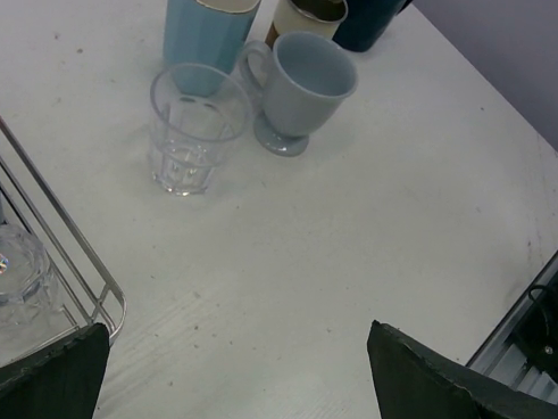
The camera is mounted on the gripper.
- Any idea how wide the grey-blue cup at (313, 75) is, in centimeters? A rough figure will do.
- About 9 centimeters, judging by the image.
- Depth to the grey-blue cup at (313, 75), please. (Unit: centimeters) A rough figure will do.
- The camera is 45 centimeters from the grey-blue cup at (313, 75).
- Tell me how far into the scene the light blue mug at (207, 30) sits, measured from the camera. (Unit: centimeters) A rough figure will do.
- 39 centimeters, roughly.
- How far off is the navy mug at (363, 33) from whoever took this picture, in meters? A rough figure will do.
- Looks like 0.57 meters.
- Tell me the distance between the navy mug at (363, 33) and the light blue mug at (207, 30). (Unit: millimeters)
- I'd say 277 millimeters.
